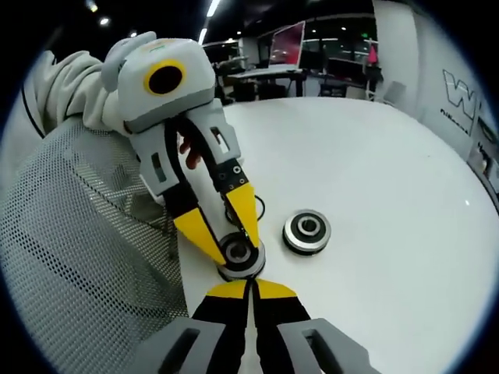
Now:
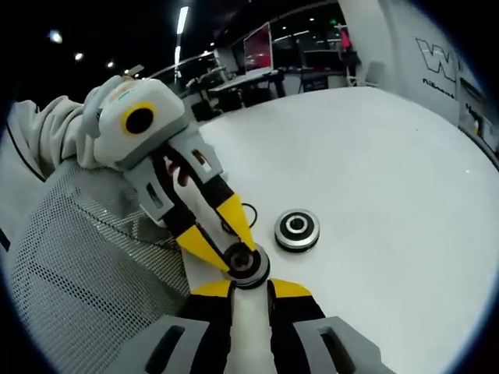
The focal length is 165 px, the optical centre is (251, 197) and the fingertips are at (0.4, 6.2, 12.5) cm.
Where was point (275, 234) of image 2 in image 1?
[284, 231]
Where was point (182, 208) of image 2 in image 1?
[186, 186]
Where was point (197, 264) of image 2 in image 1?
[192, 251]
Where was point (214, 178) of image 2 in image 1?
[230, 161]
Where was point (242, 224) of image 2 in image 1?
[251, 215]
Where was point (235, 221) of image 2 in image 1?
[243, 211]
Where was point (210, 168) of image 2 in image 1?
[227, 150]
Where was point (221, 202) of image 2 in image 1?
[232, 188]
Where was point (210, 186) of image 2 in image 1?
[224, 169]
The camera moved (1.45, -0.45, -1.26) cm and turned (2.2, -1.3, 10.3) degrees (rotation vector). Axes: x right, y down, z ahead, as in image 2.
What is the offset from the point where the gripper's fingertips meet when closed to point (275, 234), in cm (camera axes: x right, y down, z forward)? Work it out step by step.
Same point in image 1: (284, 231)
Lens distortion: small
Without the rotation = (284, 231) rotated by (-2.2, 1.3, -10.3) degrees = (294, 231)
Disparity in x = 294 - 275 = 19 px
Pixels from centre = 294 - 251 = 43 px
Depth = (focal length · move right - pixels from centre · move ahead) / disparity = (165 · 1.45 - 43 · (-1.26)) / 19 = (239.25 - (-54.18)) / 19 = 293.43 / 19 = 15.4 cm
Right of the camera = (x - centre x) · depth / focal length = (275 - 251) · 15.4 / 165 = 2.2 cm
Down from the camera = (y - centre y) · depth / focal length = (234 - 197) · 15.4 / 165 = 3.5 cm
Offset = (right, down, depth) - fingertips = (2.2, 3.5, 15.4) - (0.4, 6.2, 12.5) = (1.8, -2.7, 2.9) cm
If I closed now, would that point be between the fingertips? no
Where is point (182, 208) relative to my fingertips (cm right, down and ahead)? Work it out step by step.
Same point in image 1: (186, 186)
Lens distortion: too large to triangulate
Estimated depth ≈ 13.3 cm
Right of the camera ≈ -6.0 cm
Down from the camera ≈ 0.9 cm
Offset = (right, down, depth) - fingertips = (-6.0, 0.9, 13.3) - (0.4, 6.2, 12.5) = (-6.4, -5.3, 0.8) cm
If I closed now, would that point be between the fingertips? no
